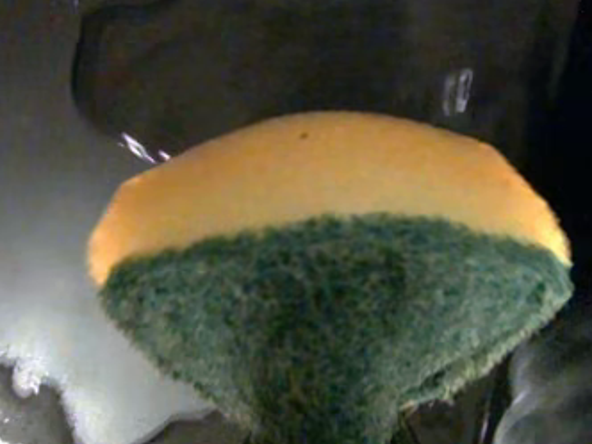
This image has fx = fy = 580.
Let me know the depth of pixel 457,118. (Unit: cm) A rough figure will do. About 13 cm.
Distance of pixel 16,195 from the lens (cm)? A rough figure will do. Looks like 15 cm.
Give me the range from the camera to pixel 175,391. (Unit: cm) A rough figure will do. Maybe 16 cm.
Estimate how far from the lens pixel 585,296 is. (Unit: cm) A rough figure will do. Depth: 11 cm.
